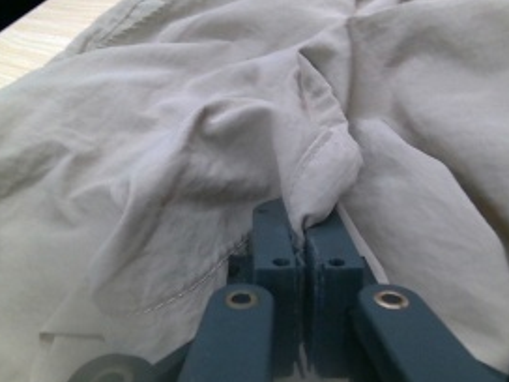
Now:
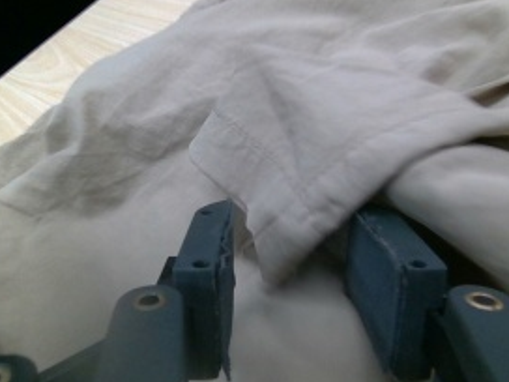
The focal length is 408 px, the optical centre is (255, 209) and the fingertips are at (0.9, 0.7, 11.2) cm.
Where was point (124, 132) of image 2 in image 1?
out of view
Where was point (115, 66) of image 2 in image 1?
out of view
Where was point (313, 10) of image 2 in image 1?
[146, 64]
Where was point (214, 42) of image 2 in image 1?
[55, 93]
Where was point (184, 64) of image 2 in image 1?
[26, 112]
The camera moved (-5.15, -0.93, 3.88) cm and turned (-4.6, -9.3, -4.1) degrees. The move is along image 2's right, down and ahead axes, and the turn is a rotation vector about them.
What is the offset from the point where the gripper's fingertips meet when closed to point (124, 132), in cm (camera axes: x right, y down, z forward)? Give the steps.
In image 1: out of view, so can't triangulate
Depth by eye ~ 20.2 cm
Right of the camera = (x - centre x) * depth / focal length = (124 - 255) * 20.2 / 408 = -6.5 cm
Down from the camera = (y - centre y) * depth / focal length = (132 - 209) * 20.2 / 408 = -3.8 cm
Offset = (right, down, depth) - fingertips = (-6.5, -3.8, 20.2) - (0.9, 0.7, 11.2) = (-7.4, -4.5, 9.0) cm
Would the fingertips close on that exact spot? no
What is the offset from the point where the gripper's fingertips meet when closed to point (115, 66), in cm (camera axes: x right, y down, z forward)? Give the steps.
In image 1: out of view, so can't triangulate
Depth by eye ~ 21.6 cm
Right of the camera = (x - centre x) * depth / focal length = (115 - 255) * 21.6 / 408 = -7.4 cm
Down from the camera = (y - centre y) * depth / focal length = (66 - 209) * 21.6 / 408 = -7.6 cm
Offset = (right, down, depth) - fingertips = (-7.4, -7.6, 21.6) - (0.9, 0.7, 11.2) = (-8.3, -8.3, 10.4) cm
Would the fingertips close on that exact spot? no
